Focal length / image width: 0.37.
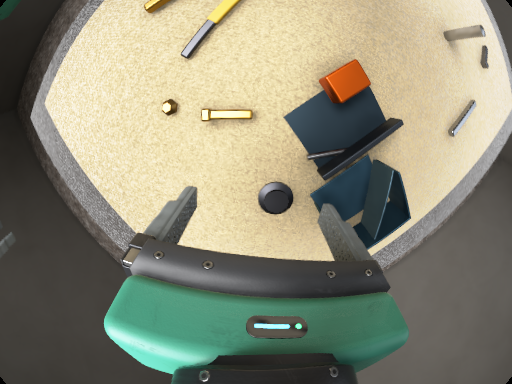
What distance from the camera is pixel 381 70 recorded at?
0.176 meters

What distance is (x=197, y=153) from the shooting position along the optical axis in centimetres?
23.1

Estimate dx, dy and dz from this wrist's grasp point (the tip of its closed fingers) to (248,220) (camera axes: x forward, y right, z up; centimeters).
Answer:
(10.7, -1.5, -2.9)

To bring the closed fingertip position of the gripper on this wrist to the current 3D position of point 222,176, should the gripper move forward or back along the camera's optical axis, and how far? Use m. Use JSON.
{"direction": "forward", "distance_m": 0.080}

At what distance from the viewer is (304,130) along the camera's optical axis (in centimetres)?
21.7

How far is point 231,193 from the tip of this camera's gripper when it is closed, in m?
0.097

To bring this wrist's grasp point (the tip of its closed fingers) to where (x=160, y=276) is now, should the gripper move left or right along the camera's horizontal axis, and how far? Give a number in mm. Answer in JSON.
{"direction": "left", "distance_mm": 38}

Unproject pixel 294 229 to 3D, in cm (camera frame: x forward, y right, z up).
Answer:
(27.7, 5.8, -5.6)

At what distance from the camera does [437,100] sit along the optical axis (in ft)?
0.588

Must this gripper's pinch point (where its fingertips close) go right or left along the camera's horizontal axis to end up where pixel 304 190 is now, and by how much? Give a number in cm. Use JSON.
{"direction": "right", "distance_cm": 6.1}

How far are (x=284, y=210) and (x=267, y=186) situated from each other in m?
0.043

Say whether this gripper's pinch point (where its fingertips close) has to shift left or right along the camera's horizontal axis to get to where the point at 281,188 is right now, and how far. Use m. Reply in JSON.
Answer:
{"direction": "right", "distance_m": 0.029}

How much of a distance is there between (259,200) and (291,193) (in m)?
0.043

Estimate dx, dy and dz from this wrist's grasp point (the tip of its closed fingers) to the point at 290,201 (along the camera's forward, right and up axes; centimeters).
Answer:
(8.7, 4.2, -0.1)

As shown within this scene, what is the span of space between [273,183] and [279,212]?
0.143ft

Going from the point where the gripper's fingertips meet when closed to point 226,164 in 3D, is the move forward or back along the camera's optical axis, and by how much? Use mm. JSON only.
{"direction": "forward", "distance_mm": 73}

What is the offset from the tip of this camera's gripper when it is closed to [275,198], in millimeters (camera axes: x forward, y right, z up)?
(78, 21, 3)

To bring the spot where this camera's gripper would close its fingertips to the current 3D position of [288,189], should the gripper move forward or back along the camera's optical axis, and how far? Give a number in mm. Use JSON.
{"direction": "forward", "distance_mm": 81}

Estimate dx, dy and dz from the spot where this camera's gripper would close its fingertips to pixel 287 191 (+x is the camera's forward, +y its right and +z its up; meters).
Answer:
(0.081, 0.037, 0.012)

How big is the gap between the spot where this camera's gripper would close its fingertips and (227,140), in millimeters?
103
